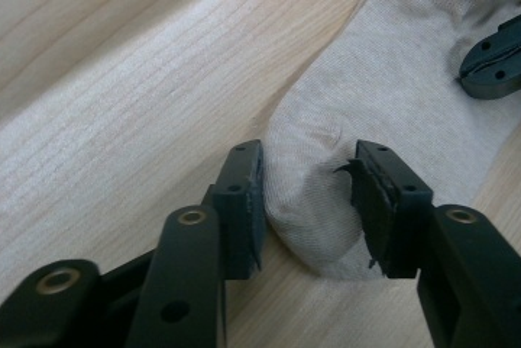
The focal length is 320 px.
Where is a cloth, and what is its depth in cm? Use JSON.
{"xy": [379, 93], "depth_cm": 12.2}
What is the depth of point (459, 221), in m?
0.069
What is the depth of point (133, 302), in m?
0.061
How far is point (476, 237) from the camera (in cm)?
6.3
